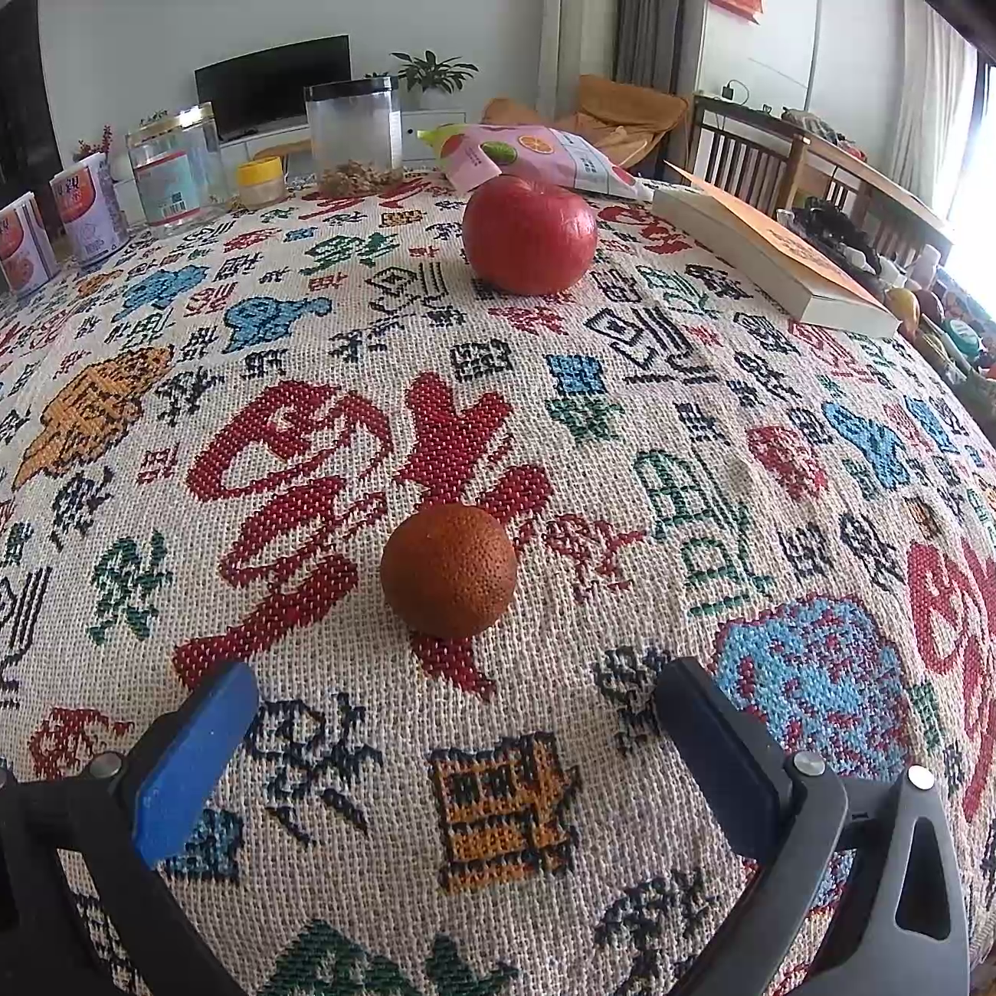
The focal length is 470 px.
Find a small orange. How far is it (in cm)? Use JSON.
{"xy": [449, 561], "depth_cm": 10.4}
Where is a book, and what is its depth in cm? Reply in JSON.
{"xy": [811, 288], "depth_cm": 20.7}
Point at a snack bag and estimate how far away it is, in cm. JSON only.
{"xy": [475, 153], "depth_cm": 30.0}
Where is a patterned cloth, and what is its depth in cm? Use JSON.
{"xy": [211, 423], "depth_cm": 16.5}
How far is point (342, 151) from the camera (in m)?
0.314
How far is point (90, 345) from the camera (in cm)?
21.7
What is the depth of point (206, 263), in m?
0.268
